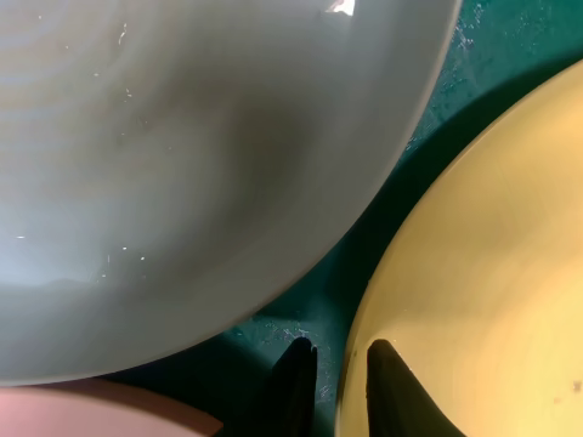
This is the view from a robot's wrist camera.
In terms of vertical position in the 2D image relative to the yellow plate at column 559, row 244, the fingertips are further down.
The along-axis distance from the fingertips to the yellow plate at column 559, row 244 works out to 2.2cm.
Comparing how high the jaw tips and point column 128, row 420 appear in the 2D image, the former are higher.
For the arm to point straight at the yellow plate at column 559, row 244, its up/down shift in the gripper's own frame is 1.9cm up.
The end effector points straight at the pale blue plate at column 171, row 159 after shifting 3.9cm left and 4.4cm up.
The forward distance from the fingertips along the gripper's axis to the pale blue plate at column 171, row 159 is 1.9cm.
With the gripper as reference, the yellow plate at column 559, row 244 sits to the right.
